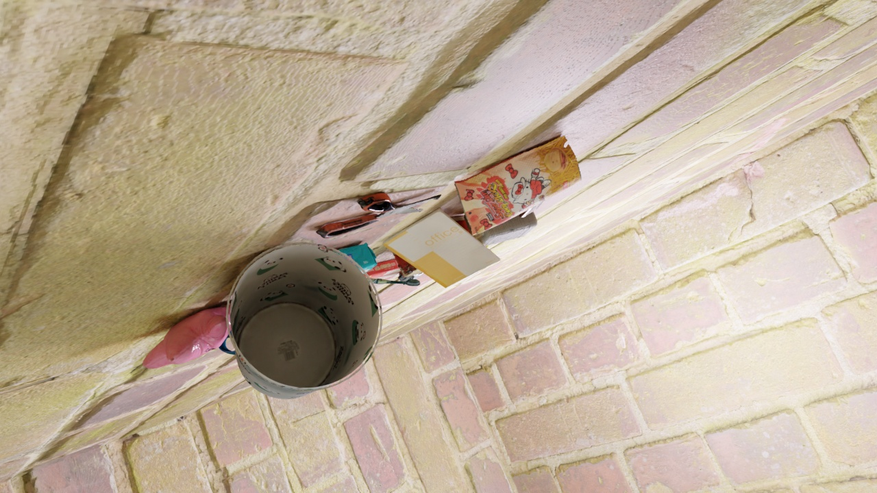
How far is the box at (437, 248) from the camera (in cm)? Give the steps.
Edges: (410, 225), (472, 274)
Physical size ≈ 16.7 cm
Size in the image = √((472 - 410)² + (274 - 225)²) = 79 px
Focal length ≈ 630 px
Depth = focal length · physical size / size in the image = 630 · 16.7 / 79 = 133.2 cm
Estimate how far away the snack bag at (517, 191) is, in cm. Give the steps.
Edges: (463, 210), (576, 159)
Physical size ≈ 21.2 cm
Size in the image = √((576 - 463)² + (210 - 159)²) = 124 px
Depth = focal length · physical size / size in the image = 630 · 21.2 / 124 = 107.7 cm
